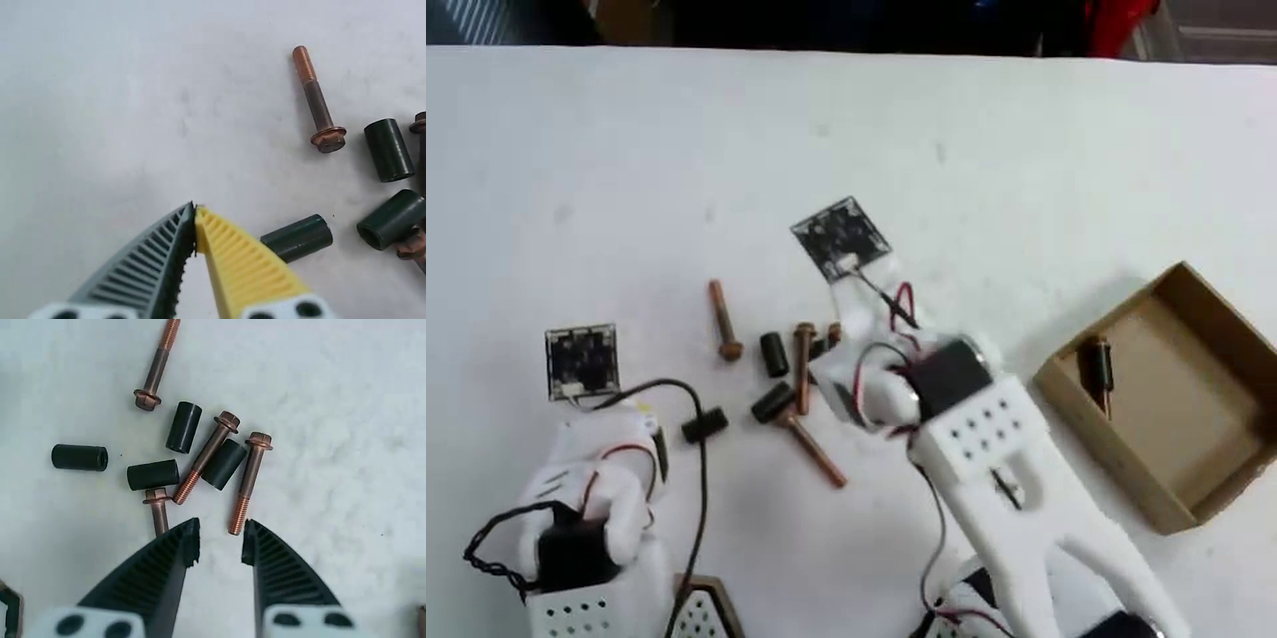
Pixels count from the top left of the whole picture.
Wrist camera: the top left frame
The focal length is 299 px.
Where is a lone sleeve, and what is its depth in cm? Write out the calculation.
Pixel: (297, 237)
Edges: (290, 224), (304, 255)
Apparent size = sqrt((304 - 290)^2 + (255 - 224)^2) = 34 px
Physical size ≈ 1.9 cm
Depth = focal length * physical size / apparent size = 299 * 1.9 / 34 = 16.7 cm
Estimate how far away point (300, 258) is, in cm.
17.7
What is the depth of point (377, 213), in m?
0.178
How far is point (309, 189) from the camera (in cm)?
19.2
